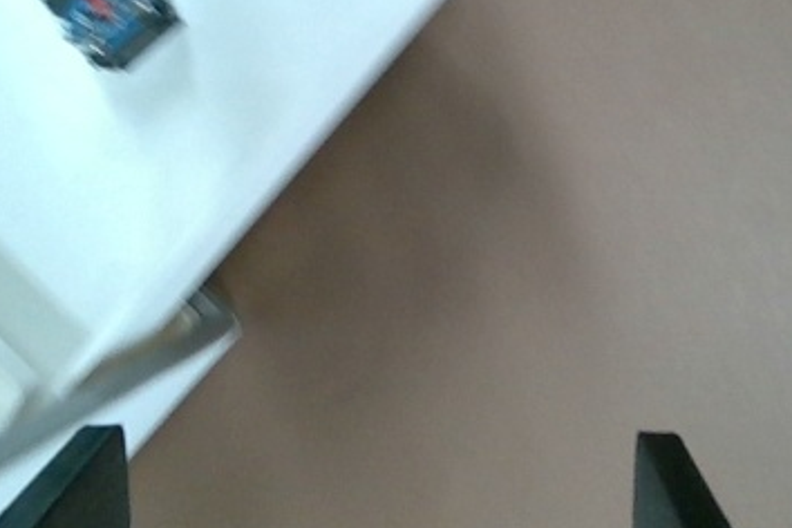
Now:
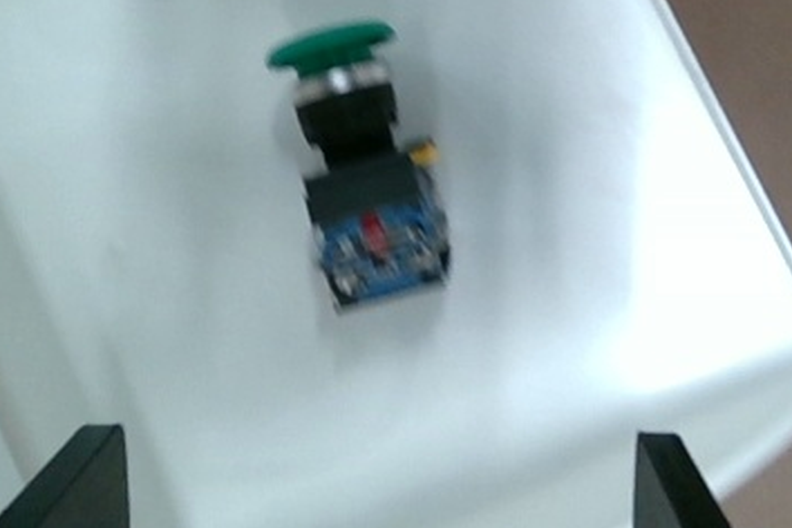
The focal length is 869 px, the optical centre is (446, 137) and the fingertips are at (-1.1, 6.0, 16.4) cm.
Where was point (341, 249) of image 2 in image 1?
[79, 23]
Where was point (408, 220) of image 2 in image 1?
out of view
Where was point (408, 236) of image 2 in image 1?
out of view
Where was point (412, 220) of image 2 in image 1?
out of view
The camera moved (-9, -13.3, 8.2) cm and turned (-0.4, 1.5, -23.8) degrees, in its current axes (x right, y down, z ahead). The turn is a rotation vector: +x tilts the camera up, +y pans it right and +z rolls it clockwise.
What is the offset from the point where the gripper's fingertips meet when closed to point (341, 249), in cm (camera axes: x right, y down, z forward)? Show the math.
Same point in image 1: (79, 23)
Lens distortion: small
With the camera's turn undone = (79, 23) rotated by (0.4, -1.5, 23.8) degrees = (132, -129)
Shift in y = -129 - 249 = -378 px
Pixels from centre = -129 - 137 = -266 px
Depth = (focal length * move down - pixels from centre * move ahead) / shift = (869 * (-13.3) - (-266) * 8.2) / (-378) = (-11557.7 - (-2181.2)) / (-378) = -9376.5 / (-378) = 24.8 cm
Right of the camera = (x - centre x) * depth / focal length = (341 - 446) * 24.8 / 869 = -3.0 cm
Down from the camera = (y - centre y) * depth / focal length = (249 - 137) * 24.8 / 869 = 3.2 cm
From the fingertips = (right, down, depth) - fingertips = (-3.0, 3.2, 24.8) - (-1.1, 6.0, 16.4) = (-1.9, -2.8, 8.4) cm
Between the fingers? no
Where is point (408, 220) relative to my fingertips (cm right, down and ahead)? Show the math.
Same point in image 1: out of view, so can't triangulate
Estimated depth: about 24.3 cm
Right of the camera = (x - centre x) * depth / focal length = (408 - 446) * 24.3 / 869 = -1.1 cm
Down from the camera = (y - centre y) * depth / focal length = (220 - 137) * 24.3 / 869 = 2.3 cm
From the fingertips = (right, down, depth) - fingertips = (-1.1, 2.3, 24.3) - (-1.1, 6.0, 16.4) = (0.0, -3.7, 7.9) cm
Between the fingers? no
